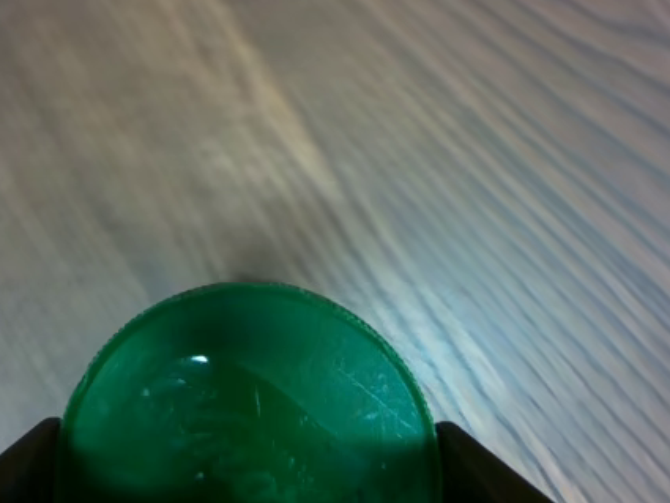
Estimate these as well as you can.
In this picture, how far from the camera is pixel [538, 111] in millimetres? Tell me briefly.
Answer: It's about 189 mm away.
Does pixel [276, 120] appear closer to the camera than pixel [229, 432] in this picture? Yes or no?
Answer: no
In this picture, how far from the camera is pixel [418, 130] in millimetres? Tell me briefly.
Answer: Its depth is about 184 mm.
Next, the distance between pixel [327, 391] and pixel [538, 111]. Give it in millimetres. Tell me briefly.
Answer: 146 mm or so.
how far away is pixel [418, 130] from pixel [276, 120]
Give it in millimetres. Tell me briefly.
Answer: Around 49 mm, point to point.
